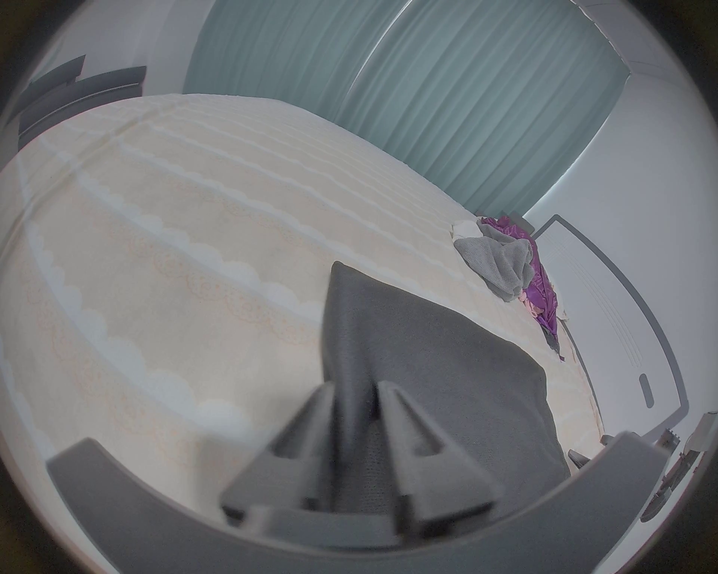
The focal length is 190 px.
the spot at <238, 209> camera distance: 14.4cm
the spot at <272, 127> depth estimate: 34.1cm
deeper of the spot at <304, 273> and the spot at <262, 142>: the spot at <262, 142>
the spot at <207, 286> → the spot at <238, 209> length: 8.4cm
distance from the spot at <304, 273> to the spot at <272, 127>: 43.7cm
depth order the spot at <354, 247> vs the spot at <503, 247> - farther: the spot at <503, 247>
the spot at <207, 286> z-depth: 9.5cm
